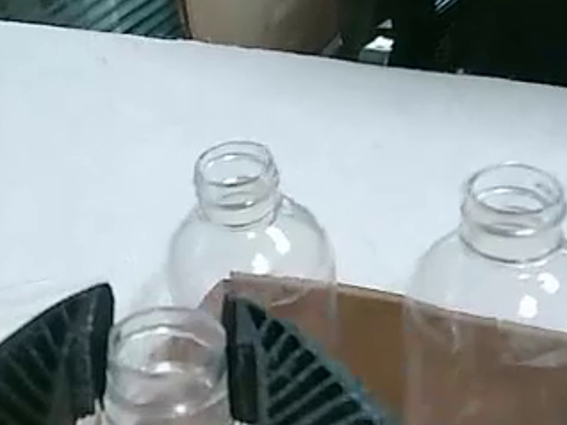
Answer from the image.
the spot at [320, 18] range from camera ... 161.1cm
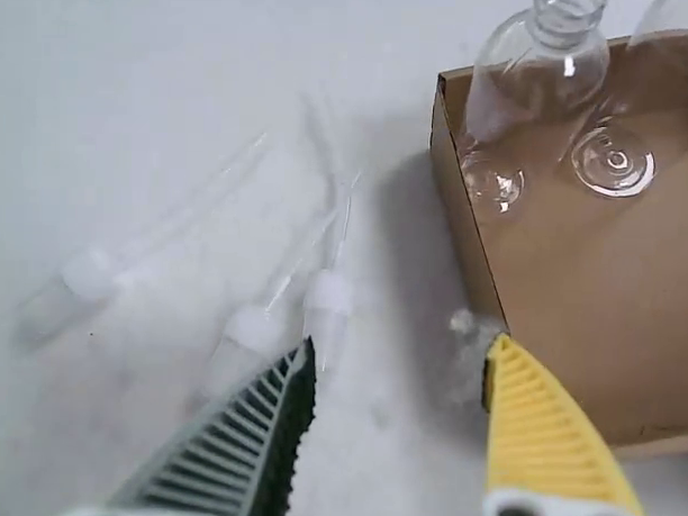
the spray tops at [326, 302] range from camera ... 21.8cm
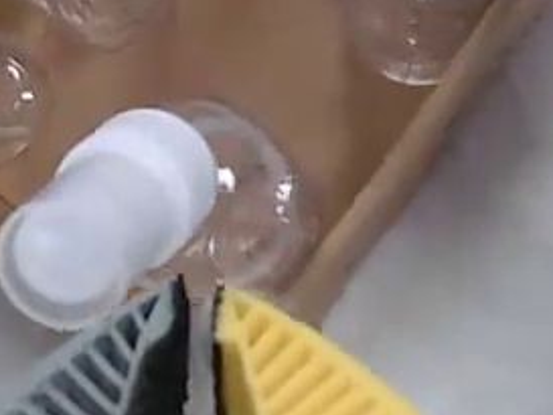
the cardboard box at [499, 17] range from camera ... 19.9cm
